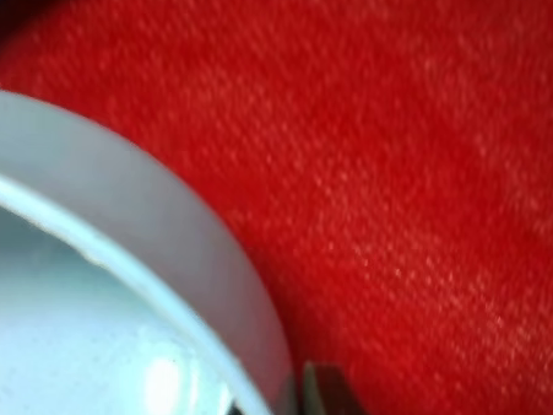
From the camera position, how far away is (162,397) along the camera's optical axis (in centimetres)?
14.1

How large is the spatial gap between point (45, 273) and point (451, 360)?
0.09 meters

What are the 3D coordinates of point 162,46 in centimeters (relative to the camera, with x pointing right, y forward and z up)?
(-2.5, 16.3, 3.5)

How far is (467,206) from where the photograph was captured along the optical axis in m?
0.16

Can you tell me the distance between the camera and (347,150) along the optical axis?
0.532 feet

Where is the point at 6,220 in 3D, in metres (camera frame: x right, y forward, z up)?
(-0.049, 0.135, -0.002)

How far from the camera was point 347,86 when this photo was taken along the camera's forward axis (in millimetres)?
161

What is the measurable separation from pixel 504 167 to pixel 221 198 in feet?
0.20

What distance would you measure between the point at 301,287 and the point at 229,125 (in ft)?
0.13

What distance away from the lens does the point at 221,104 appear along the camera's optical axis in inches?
6.43

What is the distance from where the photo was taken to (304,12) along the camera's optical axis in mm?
160

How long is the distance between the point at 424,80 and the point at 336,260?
0.04 meters

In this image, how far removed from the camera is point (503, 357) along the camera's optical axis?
0.16 metres

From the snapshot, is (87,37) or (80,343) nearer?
(80,343)

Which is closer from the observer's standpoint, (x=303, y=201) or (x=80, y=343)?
(x=80, y=343)

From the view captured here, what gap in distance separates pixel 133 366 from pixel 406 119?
0.250 ft

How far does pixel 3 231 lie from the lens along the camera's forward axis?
0.14m

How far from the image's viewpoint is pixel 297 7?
160 mm

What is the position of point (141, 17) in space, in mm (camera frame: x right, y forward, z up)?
(-29, 163, 41)
